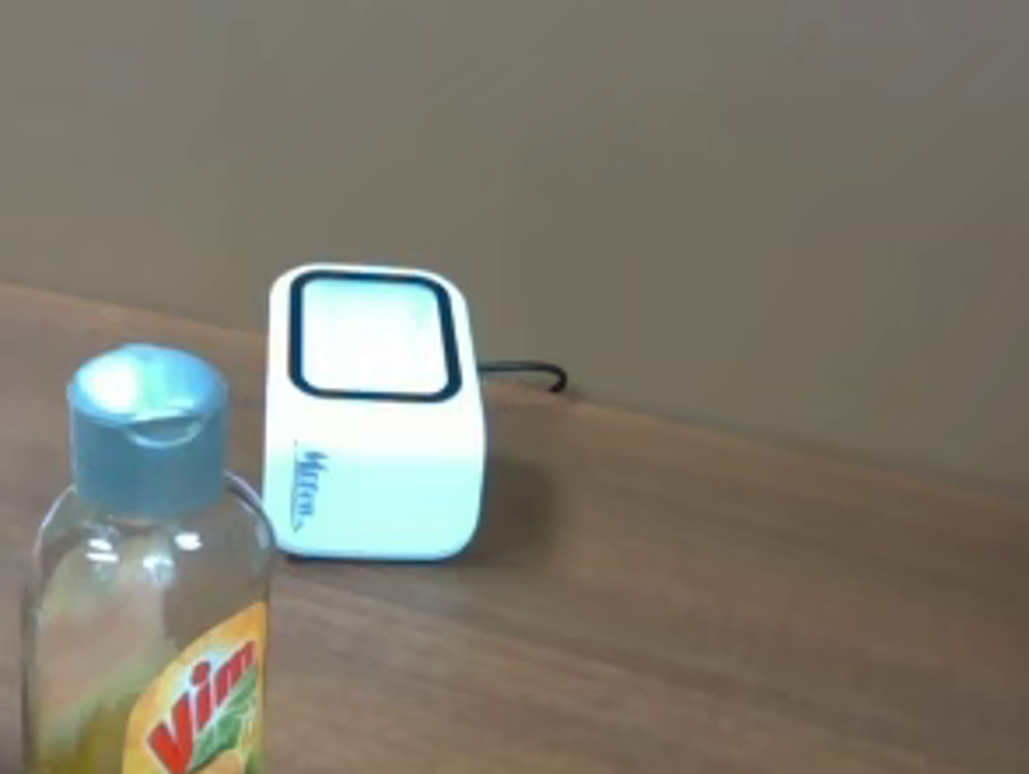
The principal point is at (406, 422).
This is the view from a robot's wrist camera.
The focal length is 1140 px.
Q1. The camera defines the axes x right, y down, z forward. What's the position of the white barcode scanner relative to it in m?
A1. [-0.013, 0.017, 0.454]

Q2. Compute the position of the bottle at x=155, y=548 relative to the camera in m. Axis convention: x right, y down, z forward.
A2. [-0.050, 0.025, 0.227]

